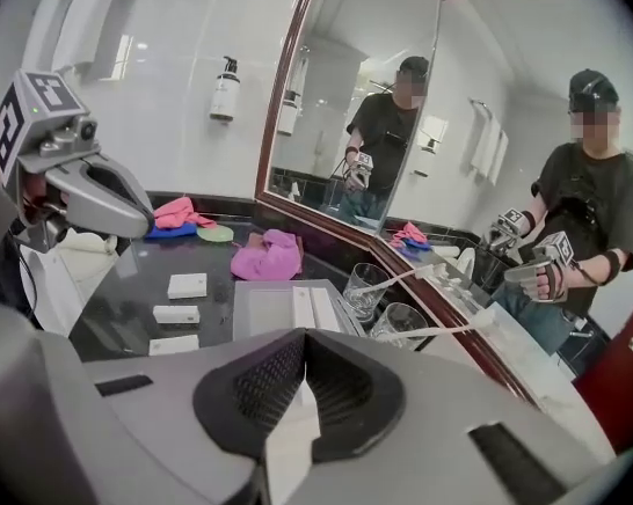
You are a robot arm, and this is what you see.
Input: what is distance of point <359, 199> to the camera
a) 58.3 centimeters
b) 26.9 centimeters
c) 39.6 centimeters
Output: c) 39.6 centimeters
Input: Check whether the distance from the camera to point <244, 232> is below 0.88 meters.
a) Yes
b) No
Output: a) Yes
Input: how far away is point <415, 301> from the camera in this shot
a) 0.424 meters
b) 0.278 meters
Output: b) 0.278 meters
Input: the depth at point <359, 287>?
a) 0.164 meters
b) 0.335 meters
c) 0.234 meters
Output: b) 0.335 meters
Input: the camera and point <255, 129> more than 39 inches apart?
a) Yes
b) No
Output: b) No
